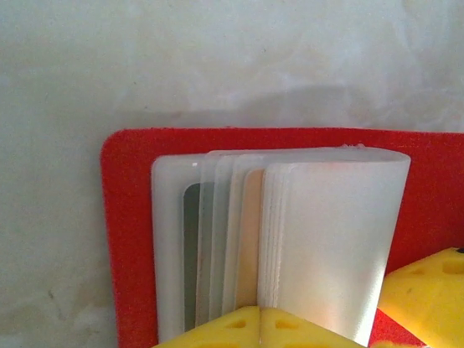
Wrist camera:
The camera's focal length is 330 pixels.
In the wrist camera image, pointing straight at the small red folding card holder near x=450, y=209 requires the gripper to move up.
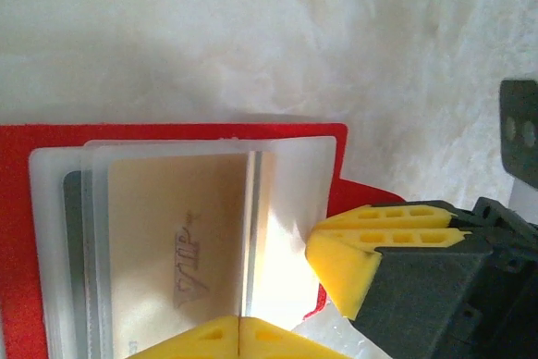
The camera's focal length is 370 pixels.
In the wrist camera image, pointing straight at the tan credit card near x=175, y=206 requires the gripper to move up.
